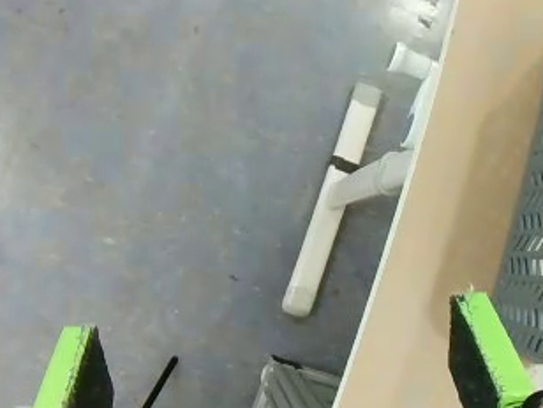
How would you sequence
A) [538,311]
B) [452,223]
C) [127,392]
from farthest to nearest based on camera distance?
[127,392] → [452,223] → [538,311]

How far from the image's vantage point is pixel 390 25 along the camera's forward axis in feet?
4.62

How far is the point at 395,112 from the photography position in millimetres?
1396

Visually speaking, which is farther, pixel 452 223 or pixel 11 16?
pixel 11 16

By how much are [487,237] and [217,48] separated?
3.263 ft

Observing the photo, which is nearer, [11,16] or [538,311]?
[538,311]

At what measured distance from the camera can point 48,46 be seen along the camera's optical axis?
4.361 ft

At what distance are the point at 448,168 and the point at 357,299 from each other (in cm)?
91.0

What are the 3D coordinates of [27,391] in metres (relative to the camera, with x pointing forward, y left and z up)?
(1.285, 0.529, -0.416)

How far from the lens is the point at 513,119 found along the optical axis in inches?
19.55

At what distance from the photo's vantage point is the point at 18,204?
1.31 metres

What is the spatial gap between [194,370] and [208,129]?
513 millimetres

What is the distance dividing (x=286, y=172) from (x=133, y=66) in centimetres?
40.6

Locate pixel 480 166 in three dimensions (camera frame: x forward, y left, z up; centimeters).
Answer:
(49.2, -16.7, 2.8)

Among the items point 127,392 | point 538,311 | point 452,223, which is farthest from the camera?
point 127,392

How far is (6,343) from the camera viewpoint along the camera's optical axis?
4.225ft

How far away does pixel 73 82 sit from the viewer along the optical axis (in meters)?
1.33

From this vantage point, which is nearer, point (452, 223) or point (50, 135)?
point (452, 223)

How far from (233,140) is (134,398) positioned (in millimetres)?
595

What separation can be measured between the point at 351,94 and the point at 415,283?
960mm

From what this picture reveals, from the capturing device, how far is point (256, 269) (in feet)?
4.43

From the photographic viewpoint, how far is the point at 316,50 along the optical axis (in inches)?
54.60

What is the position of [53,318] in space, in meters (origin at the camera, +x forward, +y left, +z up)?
(1.301, 0.464, -0.252)
